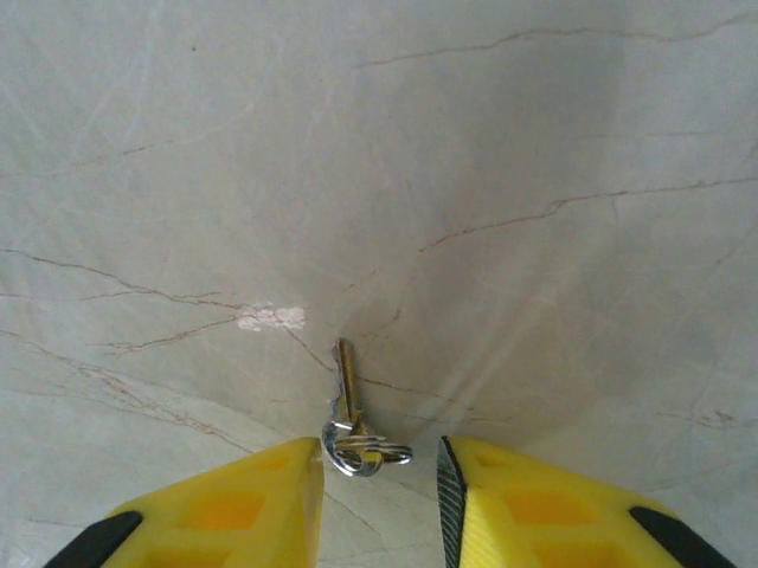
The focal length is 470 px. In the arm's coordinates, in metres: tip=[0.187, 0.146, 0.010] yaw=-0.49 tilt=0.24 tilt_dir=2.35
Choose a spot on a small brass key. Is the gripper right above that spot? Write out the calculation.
Small brass key: pixel (346, 381)
Going straight down, the gripper lands at: (380, 460)
Offset right in the image ~ -0.006 m
Offset up in the image ~ 0.018 m
Image right, in the arm's axes = (cos(yaw), sin(yaw)) = (cos(-0.49), sin(-0.49)) = (0.882, -0.471)
Image up, in the arm's axes = (-sin(yaw), cos(yaw)) = (0.471, 0.882)
Move = offset right * image right + offset up * image up = -0.006 * (0.882, -0.471) + 0.018 * (0.471, 0.882) = (0.003, 0.019) m
Goal = tip + move = (0.187, 0.146) + (0.003, 0.019) = (0.190, 0.165) m
Length of the move = sqrt(0.003**2 + 0.019**2) = 0.019 m
Lined up (within 0.02 m)? 0.019 < 0.02, so yes
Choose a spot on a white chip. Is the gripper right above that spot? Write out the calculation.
White chip: pixel (270, 317)
Going straight down, the gripper lands at: (380, 460)
Offset right in the image ~ -0.021 m
Offset up in the image ~ 0.029 m
Image right, in the arm's axes = (cos(yaw), sin(yaw)) = (cos(-0.49), sin(-0.49)) = (0.882, -0.471)
Image up, in the arm's axes = (-sin(yaw), cos(yaw)) = (0.471, 0.882)
Move = offset right * image right + offset up * image up = -0.021 * (0.882, -0.471) + 0.029 * (0.471, 0.882) = (-0.005, 0.035) m
Goal = tip + move = (0.187, 0.146) + (-0.005, 0.035) = (0.182, 0.181) m
Length of the move = sqrt((-0.005)**2 + 0.035**2) = 0.035 m
Lined up (within 0.02 m)? 0.035 >= 0.02, so no
